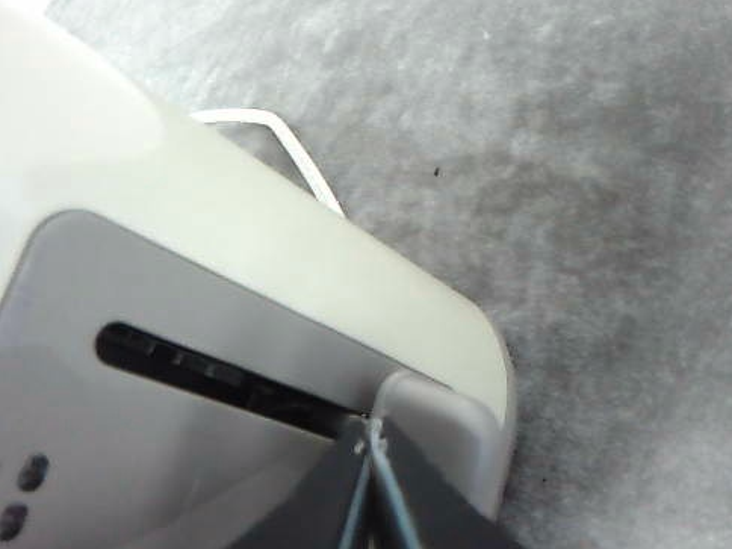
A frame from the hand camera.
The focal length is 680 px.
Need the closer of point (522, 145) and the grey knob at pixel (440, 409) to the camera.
the grey knob at pixel (440, 409)
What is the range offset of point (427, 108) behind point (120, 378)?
about 0.176 meters
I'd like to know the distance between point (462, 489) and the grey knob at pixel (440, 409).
about 0.019 meters
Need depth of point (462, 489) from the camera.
about 0.155 meters
